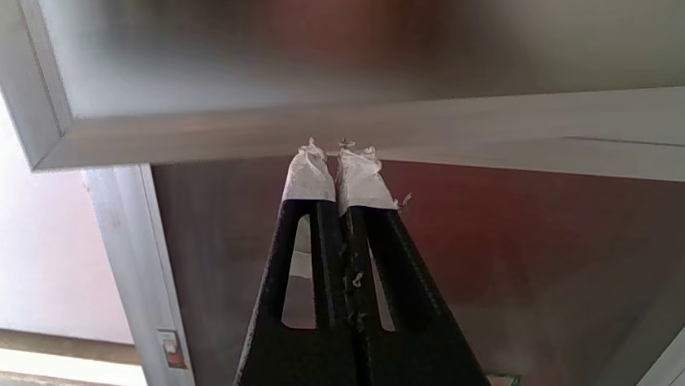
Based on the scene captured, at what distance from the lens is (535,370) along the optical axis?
0.641 metres

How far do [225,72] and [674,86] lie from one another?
341mm

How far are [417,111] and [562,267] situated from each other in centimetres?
22.7

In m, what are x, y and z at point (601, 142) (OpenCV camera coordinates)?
(0.200, -0.040, 0.429)

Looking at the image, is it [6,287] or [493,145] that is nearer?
[493,145]

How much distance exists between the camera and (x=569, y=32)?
1.283ft

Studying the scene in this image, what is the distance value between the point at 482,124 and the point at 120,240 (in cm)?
37.9

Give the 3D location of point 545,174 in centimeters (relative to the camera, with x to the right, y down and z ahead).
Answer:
(16.6, -1.5, 45.4)

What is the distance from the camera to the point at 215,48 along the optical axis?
0.397 m

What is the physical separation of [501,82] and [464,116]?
3.6 centimetres

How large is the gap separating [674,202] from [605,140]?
9.7cm

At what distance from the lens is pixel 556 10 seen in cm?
38.2

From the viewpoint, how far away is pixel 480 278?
0.542 m

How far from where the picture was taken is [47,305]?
0.997 m

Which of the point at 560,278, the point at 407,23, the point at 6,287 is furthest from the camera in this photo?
the point at 6,287

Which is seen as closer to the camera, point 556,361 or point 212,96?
point 212,96

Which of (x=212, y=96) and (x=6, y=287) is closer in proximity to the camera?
(x=212, y=96)

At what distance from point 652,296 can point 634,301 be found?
1.6 centimetres

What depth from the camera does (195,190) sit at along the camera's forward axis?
0.485 m

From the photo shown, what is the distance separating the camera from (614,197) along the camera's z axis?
467 millimetres

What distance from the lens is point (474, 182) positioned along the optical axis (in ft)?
1.518

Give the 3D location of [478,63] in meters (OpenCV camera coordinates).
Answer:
(0.101, -0.097, 0.405)

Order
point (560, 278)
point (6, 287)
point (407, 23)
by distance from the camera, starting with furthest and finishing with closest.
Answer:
point (6, 287) → point (560, 278) → point (407, 23)
